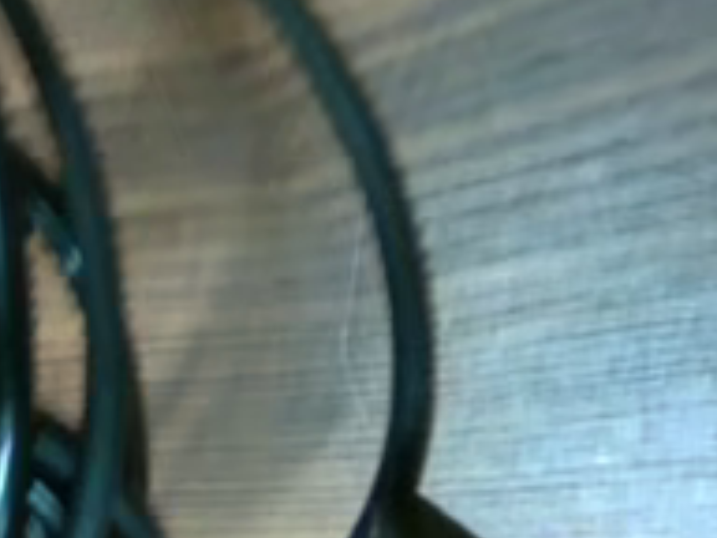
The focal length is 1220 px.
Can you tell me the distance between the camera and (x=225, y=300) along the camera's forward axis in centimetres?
18.7

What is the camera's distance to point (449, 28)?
15.8cm

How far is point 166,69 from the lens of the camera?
6.66 inches

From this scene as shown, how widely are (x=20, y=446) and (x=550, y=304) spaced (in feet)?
0.289

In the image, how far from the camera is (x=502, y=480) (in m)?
0.192

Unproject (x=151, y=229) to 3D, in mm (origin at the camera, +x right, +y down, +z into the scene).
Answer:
(-31, -6, 183)

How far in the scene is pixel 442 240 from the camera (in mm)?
174

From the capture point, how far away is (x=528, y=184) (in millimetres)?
167

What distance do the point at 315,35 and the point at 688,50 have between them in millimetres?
44

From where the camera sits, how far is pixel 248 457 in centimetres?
20.1

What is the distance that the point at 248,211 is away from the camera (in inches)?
7.00

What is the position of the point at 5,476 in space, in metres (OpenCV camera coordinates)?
(-0.031, 0.019, 0.106)

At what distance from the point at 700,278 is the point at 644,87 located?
26 millimetres

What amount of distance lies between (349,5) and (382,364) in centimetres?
5.5

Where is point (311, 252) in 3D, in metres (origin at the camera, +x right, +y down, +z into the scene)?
(-0.007, -0.002, 0.179)

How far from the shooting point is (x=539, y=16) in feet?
0.510
